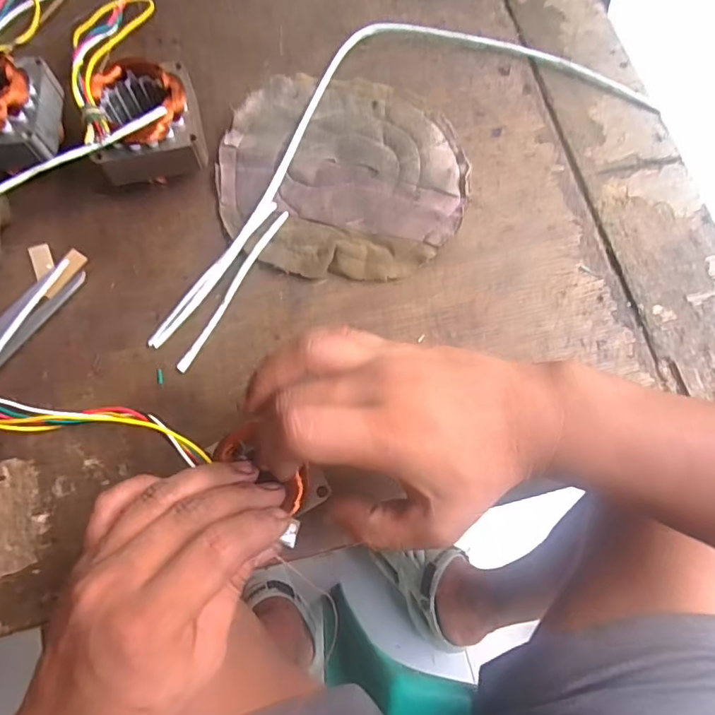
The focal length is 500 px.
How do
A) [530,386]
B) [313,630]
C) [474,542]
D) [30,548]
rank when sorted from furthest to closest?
[474,542] → [313,630] → [30,548] → [530,386]

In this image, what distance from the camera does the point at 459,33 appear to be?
42.3 cm

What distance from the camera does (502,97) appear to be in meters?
0.410

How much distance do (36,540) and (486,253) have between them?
0.349 meters

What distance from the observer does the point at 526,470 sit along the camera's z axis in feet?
0.774

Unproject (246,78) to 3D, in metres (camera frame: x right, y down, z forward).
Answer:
(-0.091, -0.229, 0.407)

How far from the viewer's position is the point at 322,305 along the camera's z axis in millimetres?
349

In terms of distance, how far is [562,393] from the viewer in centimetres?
24.1

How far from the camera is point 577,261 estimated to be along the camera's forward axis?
1.202 feet

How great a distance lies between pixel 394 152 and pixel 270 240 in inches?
4.73

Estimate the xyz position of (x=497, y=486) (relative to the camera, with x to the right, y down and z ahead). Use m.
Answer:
(0.066, 0.061, 0.234)

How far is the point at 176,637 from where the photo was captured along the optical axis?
199mm

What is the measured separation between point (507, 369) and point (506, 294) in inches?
4.87

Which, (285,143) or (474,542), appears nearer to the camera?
(285,143)

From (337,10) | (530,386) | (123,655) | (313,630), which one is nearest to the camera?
(123,655)

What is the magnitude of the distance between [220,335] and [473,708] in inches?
16.84

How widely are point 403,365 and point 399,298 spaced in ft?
0.418

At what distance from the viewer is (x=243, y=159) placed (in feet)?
1.225

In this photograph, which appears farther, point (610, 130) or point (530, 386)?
point (610, 130)

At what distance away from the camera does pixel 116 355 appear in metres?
0.335

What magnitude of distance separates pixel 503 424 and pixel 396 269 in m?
0.160

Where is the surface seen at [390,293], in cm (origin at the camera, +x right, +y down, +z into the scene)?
(2.3, -4.5, 35.3)

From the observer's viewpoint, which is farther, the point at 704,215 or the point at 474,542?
the point at 474,542
